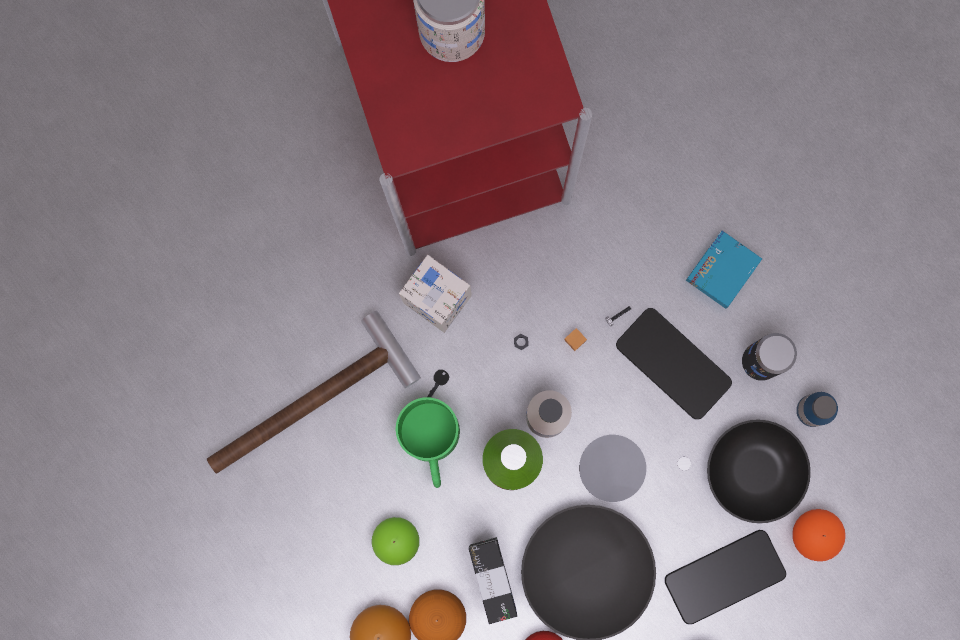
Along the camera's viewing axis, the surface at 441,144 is 1.82 m out.
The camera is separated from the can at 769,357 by 2.18 m.
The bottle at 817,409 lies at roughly 2.22 m from the camera.
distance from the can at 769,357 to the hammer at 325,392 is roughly 0.59 m
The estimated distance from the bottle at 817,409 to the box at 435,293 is 0.52 m.
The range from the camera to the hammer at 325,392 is 2.29 m.
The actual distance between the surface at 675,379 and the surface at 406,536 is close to 0.42 m.
